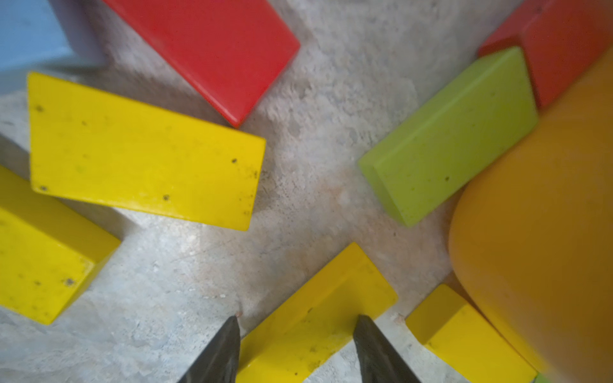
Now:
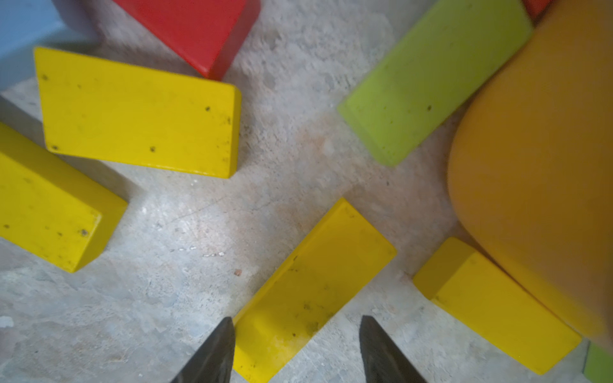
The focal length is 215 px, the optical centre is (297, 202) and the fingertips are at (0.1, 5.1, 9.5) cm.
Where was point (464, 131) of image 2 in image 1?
[471, 199]
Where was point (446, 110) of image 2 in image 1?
[460, 181]
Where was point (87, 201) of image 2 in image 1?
[77, 247]
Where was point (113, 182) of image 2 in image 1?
[106, 218]
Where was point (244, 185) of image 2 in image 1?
[255, 229]
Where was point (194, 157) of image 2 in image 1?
[213, 209]
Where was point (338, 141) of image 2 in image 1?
[355, 192]
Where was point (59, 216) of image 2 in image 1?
[39, 264]
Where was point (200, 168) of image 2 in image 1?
[218, 220]
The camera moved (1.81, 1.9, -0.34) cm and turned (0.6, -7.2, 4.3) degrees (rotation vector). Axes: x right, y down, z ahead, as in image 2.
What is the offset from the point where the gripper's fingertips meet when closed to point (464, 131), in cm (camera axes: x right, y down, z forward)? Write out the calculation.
In image 1: (471, 199)
Lens distortion: small
Corrected for the turn = (471, 199) rotated by (-0.6, 7.2, -4.3) degrees = (520, 185)
Shift in x = 520 − 464 = 56 px
Pixels from centre = 520 − 297 = 223 px
Depth = (focal length × move right − pixels from centre × move ahead) / shift = (215 × 1.81 − 223 × (-0.34)) / 56 = (389.15 − (-75.82)) / 56 = 464.97 / 56 = 8.3 cm
Right of the camera ≈ 6.5 cm
Down from the camera ≈ -2.6 cm
Offset = (right, down, depth) − fingertips = (6.5, -2.6, 8.3) − (0.1, 5.1, 9.5) = (6.4, -7.7, -1.2) cm
If I closed now, would that point be between the fingertips? no
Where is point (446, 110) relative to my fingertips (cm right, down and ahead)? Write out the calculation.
In image 1: (460, 181)
Lens distortion: small
Corrected for the turn = (460, 181) rotated by (-0.6, 7.2, -4.3) degrees = (505, 166)
Shift in x = 505 − 446 = 59 px
Pixels from centre = 505 − 297 = 208 px
Depth = (focal length × move right − pixels from centre × move ahead) / shift = (215 × 1.81 − 208 × (-0.34)) / 59 = (389.15 − (-70.72)) / 59 = 459.87 / 59 = 7.8 cm
Right of the camera ≈ 5.4 cm
Down from the camera ≈ -3.1 cm
Offset = (right, down, depth) − fingertips = (5.4, -3.1, 7.8) − (0.1, 5.1, 9.5) = (5.3, -8.2, -1.7) cm
If I closed now, would that point be between the fingertips? no
